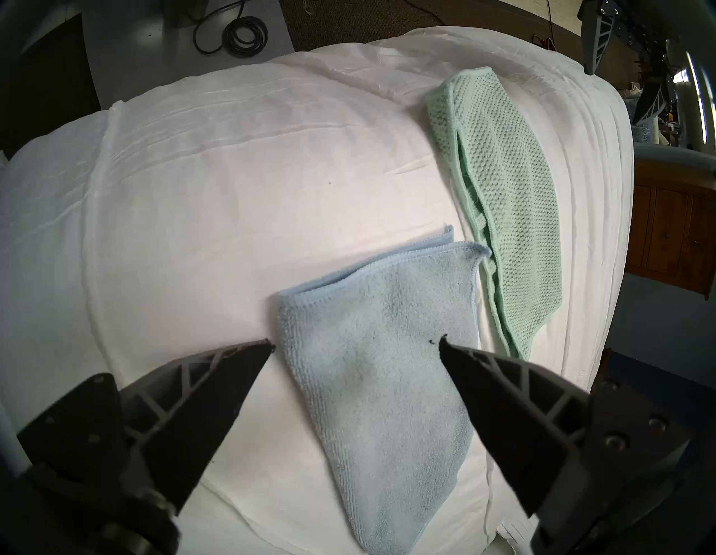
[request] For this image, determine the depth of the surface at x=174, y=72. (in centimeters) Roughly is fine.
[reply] about 55 centimeters
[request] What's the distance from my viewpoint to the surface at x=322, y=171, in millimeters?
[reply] about 146 millimeters
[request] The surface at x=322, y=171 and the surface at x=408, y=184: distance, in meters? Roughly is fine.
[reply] about 0.05 meters
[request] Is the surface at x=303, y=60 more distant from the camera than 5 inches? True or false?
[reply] true
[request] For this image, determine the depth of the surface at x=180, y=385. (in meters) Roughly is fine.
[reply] about 0.07 meters
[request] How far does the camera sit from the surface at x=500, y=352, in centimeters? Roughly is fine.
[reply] about 25 centimeters
